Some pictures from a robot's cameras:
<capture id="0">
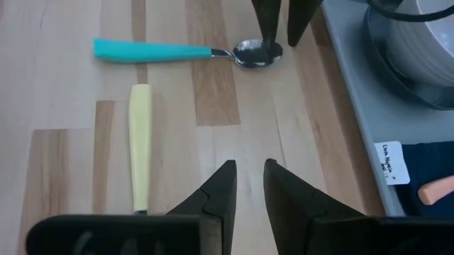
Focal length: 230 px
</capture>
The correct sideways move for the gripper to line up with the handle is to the left.
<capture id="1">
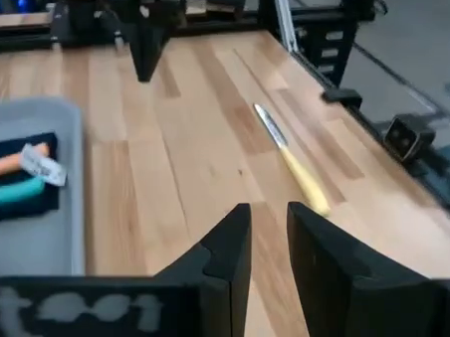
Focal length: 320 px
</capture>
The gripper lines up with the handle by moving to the right.
